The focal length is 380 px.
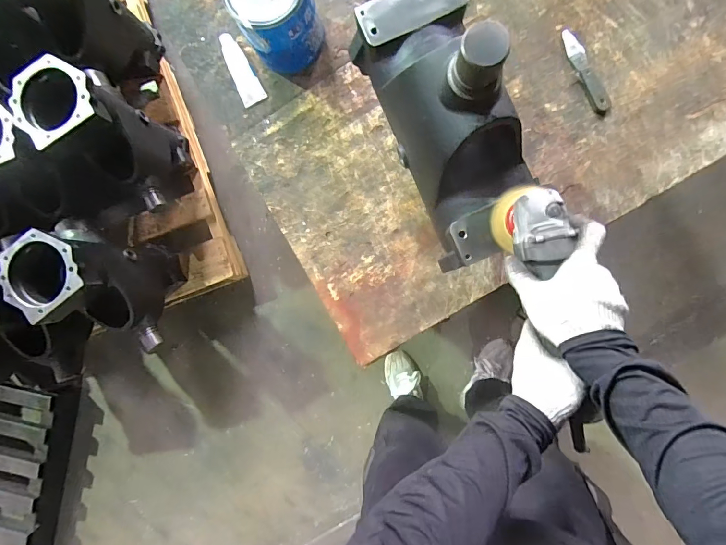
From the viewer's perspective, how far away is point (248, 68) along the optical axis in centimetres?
81.8

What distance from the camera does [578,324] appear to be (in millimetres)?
375

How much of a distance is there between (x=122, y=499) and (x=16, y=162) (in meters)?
1.209

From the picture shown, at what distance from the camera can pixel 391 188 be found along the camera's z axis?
0.814 m

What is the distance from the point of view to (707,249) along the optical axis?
1.193 m

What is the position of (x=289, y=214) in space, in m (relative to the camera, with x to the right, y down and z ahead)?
(-0.160, -0.127, 0.828)

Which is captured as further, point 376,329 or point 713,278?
point 713,278

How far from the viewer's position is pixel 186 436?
141.1 cm

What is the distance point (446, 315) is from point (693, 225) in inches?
38.02

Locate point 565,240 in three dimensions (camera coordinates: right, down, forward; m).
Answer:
(0.222, -0.036, 0.418)

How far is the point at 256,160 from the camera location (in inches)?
32.72

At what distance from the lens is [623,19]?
778 millimetres

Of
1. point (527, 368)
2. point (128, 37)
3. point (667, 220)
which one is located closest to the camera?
point (527, 368)

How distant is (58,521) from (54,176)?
131.1cm

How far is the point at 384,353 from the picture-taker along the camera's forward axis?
0.817 m

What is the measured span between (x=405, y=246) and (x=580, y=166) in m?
0.387

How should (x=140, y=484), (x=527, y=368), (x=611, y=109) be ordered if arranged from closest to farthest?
(x=527, y=368)
(x=611, y=109)
(x=140, y=484)

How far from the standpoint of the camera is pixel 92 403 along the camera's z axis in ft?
4.587

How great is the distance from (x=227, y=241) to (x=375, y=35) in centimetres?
87.4

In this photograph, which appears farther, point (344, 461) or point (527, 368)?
point (344, 461)

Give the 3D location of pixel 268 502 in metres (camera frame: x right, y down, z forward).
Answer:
(-0.337, 0.817, 1.353)

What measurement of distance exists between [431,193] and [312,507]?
1.222 meters

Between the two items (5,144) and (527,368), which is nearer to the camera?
(527,368)
